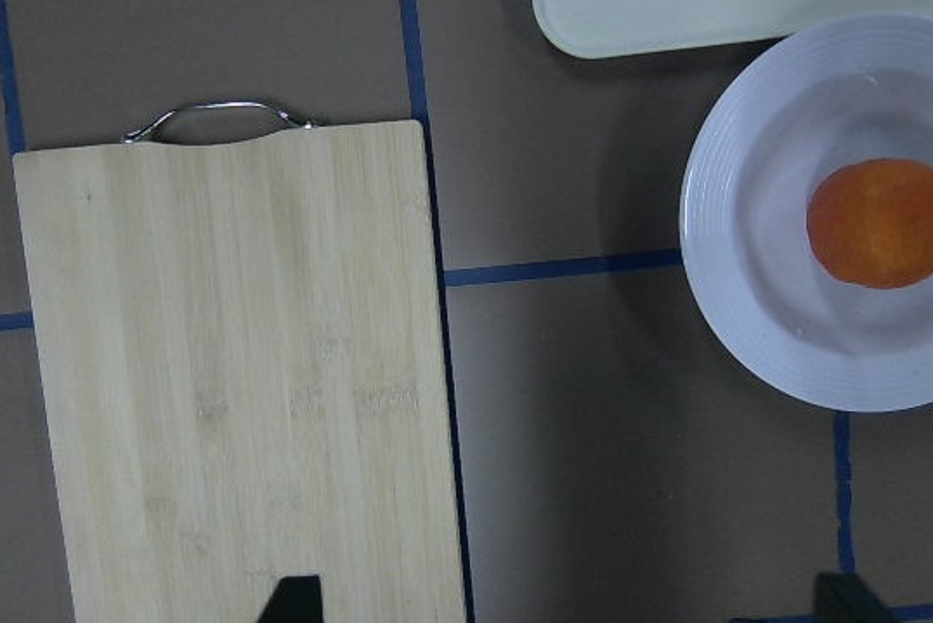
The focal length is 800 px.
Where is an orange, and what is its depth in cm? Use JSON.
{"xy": [881, 216], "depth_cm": 41.1}
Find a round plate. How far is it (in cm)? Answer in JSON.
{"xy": [850, 91], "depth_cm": 45.5}
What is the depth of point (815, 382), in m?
0.463
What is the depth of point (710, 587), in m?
0.507
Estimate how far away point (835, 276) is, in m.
0.449
